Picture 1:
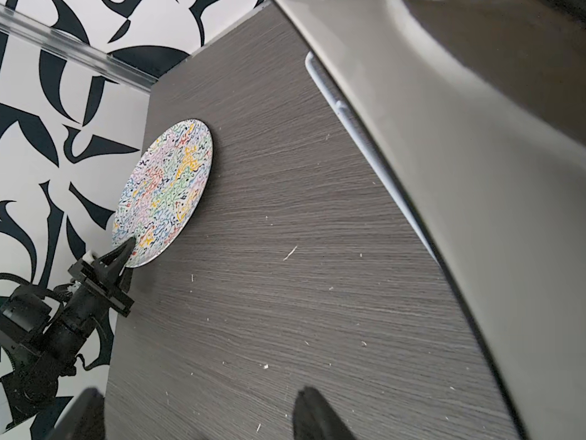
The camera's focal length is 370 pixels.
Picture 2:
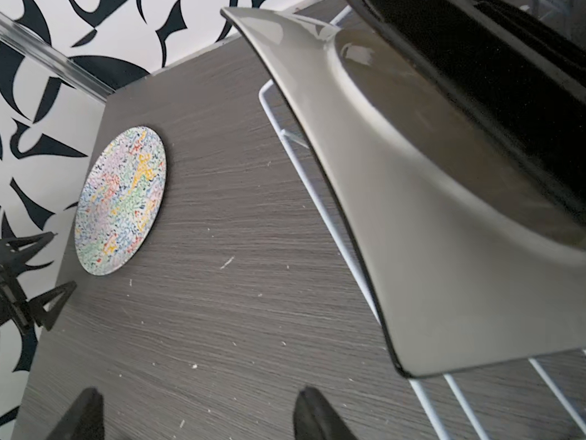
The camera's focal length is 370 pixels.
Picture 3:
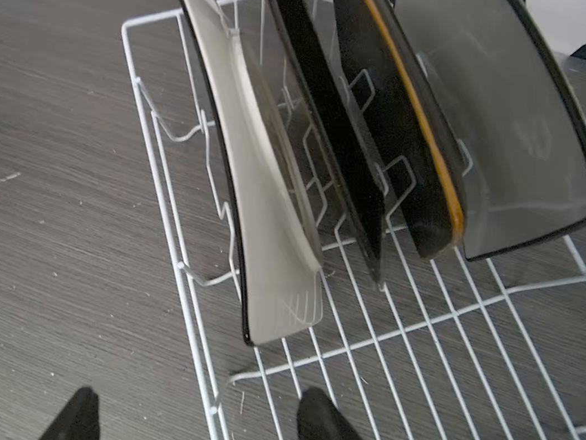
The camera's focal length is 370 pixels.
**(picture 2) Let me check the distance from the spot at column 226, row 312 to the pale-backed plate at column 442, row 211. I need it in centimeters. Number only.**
32.6

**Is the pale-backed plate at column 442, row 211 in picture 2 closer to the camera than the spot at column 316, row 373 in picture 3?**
Yes

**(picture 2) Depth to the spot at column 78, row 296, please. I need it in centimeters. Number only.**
59.0

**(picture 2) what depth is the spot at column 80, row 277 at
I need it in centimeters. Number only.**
60.4

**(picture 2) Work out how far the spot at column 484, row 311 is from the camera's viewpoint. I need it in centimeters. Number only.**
13.6

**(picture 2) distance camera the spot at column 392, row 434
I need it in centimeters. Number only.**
32.1

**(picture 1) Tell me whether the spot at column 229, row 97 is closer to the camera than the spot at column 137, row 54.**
Yes

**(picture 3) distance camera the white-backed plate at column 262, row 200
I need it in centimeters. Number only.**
16.9

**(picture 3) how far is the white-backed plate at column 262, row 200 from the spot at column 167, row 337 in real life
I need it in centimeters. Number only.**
22.3

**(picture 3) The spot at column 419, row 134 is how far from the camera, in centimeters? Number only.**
19.9

